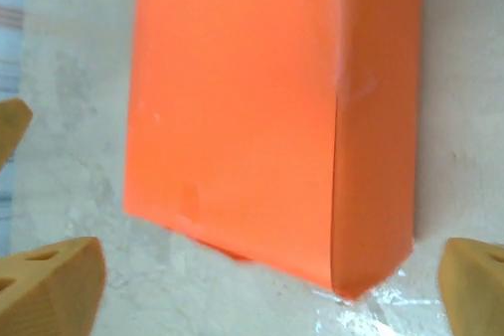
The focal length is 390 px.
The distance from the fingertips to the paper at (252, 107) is 3.0 inches.
